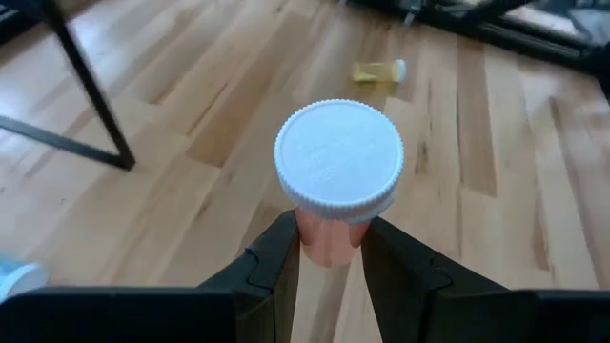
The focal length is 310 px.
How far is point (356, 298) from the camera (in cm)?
22.9
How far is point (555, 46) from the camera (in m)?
0.466
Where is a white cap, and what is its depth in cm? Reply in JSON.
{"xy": [339, 152], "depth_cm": 6.7}
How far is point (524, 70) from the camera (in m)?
0.447
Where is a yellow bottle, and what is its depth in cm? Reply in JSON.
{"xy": [388, 71], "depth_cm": 37.4}
